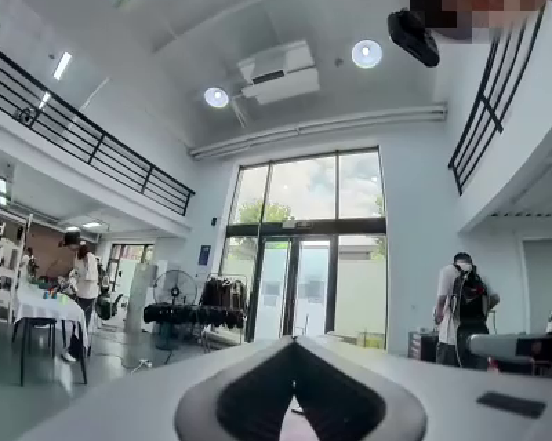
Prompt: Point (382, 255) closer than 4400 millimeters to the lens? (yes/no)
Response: Yes.

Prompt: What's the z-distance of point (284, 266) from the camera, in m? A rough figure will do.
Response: Looks like 4.00 meters.

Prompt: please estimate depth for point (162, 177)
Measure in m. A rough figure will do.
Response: I'd say 4.62 meters.

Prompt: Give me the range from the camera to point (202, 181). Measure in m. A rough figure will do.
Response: I'd estimate 5.51 meters.

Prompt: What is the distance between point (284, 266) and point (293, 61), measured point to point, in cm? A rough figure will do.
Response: Around 391 centimeters.

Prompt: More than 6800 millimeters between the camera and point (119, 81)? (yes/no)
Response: No.

